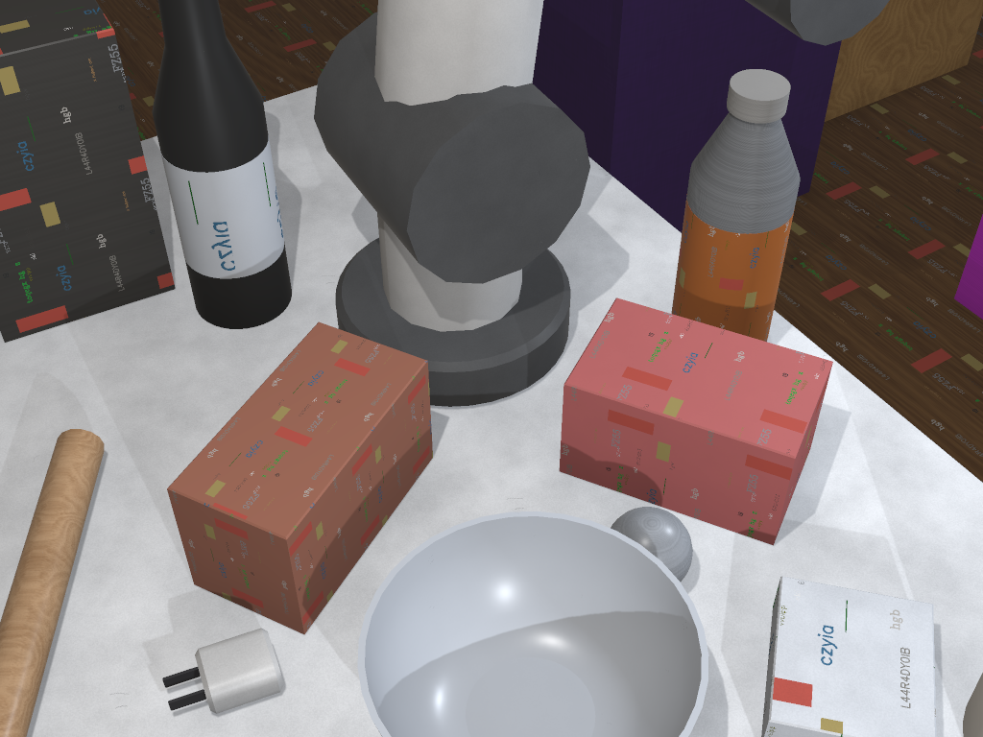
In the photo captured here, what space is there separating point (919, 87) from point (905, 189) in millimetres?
348

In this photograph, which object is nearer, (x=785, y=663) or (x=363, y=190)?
(x=785, y=663)

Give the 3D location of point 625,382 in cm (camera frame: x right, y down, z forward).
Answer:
(6.7, 0.7, 62.2)

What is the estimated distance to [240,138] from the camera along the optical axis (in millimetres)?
667

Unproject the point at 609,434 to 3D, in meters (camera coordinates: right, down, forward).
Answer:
(0.060, 0.034, 0.632)

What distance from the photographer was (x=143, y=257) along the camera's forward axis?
2.469 ft

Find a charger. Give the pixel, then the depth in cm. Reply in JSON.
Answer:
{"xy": [231, 673], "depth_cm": 55.7}

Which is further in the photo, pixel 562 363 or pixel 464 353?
pixel 562 363

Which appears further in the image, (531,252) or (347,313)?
(347,313)

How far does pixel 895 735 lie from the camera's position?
52.7 cm

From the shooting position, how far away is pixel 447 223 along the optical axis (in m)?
0.615

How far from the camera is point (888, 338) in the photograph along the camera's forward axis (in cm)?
187.7

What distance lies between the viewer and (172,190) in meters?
0.696

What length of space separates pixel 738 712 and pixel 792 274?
4.920ft

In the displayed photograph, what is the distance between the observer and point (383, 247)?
69.1 centimetres

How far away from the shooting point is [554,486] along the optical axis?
66.2cm

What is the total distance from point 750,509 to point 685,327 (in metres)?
0.101

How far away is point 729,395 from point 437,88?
208 mm
